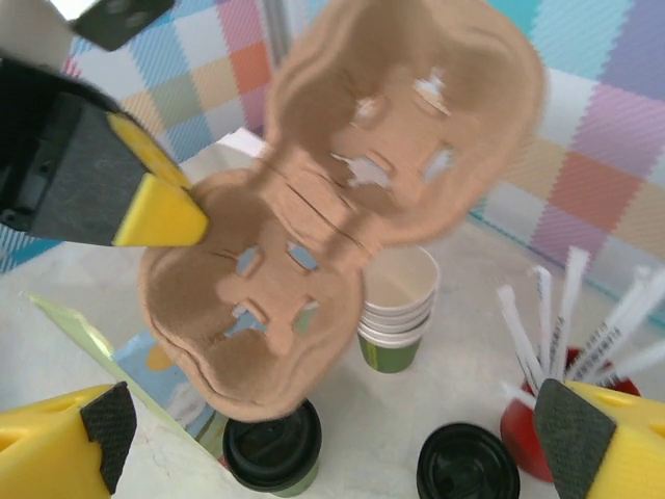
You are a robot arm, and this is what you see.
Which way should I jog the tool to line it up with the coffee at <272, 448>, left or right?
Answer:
left
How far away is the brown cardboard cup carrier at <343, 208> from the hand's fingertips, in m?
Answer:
0.096m
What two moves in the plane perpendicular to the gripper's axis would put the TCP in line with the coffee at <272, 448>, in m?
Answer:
0.049m to the left, 0.232m down
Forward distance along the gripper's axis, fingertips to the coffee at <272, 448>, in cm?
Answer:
16.8cm
